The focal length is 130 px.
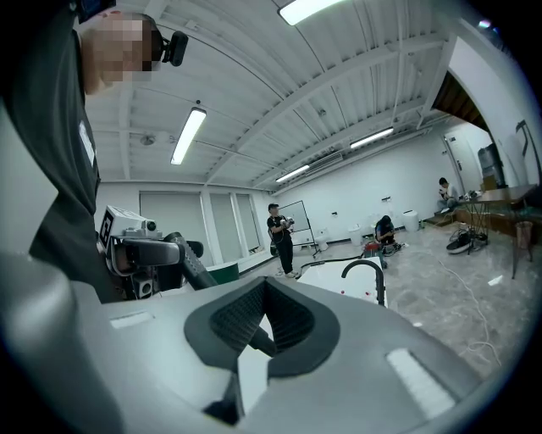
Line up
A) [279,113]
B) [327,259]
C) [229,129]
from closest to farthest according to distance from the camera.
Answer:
[279,113], [229,129], [327,259]

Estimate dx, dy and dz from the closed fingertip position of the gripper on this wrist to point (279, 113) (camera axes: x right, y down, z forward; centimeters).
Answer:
(19.4, -162.6, 159.3)

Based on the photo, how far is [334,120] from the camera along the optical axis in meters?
2.240

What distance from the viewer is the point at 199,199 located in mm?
3473

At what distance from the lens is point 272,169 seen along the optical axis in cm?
404.8

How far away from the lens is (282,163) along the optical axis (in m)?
3.830

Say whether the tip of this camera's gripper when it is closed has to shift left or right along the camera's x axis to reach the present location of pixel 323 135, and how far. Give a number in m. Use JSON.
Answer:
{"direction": "right", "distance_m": 1.400}

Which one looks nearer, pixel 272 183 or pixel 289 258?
pixel 289 258

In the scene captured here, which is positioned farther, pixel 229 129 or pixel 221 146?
pixel 221 146

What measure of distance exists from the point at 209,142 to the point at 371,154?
4.804 m

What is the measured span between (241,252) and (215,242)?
3.352ft

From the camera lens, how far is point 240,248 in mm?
4088

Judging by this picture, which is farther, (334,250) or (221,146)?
(334,250)

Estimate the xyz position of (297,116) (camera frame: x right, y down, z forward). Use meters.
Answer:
(0.559, -1.824, 2.037)

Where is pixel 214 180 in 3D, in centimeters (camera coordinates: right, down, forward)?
(-159.5, -97.5, 360.8)

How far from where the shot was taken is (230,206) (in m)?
4.203

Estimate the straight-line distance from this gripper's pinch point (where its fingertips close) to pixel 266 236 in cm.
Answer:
485.8

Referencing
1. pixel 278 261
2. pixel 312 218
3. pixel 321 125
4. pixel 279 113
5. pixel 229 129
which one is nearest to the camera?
pixel 279 113

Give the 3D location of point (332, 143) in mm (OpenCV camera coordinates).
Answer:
(1637, -1775, 2814)

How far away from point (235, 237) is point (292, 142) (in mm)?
3242

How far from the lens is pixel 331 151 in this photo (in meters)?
3.558

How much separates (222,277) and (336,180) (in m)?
4.653

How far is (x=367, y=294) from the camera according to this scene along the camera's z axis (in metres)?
0.974

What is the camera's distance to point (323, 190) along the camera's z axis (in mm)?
4527

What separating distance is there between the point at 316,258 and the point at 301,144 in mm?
3187

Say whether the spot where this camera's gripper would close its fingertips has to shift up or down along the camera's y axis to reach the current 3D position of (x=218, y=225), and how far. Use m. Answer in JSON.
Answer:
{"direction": "down", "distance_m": 0.298}

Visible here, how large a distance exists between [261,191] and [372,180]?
417.4 cm
